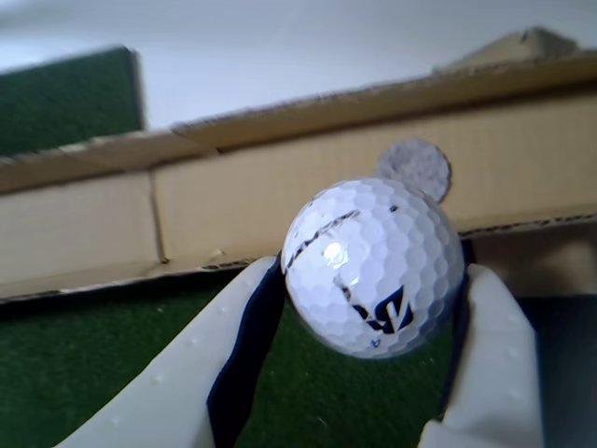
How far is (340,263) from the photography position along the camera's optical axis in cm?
8.6

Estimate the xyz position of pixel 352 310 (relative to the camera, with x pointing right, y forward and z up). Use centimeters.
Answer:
(2.1, 8.5, -1.7)

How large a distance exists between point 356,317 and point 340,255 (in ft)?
0.056

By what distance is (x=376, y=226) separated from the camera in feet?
0.283

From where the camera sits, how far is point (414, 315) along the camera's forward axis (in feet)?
0.278

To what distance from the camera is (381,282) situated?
8.3 centimetres

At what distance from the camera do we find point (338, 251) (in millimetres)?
87

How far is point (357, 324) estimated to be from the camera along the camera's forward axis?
86mm

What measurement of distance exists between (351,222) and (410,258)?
1.8 centimetres

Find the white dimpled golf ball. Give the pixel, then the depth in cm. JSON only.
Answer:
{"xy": [374, 265], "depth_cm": 8.4}

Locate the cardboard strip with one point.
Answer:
[233, 205]

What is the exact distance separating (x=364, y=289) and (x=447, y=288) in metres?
0.024

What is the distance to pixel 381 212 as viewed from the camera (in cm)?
8.8

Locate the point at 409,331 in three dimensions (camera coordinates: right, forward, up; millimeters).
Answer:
(36, 86, -23)

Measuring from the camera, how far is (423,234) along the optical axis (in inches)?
3.43

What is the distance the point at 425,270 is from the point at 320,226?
0.098 feet
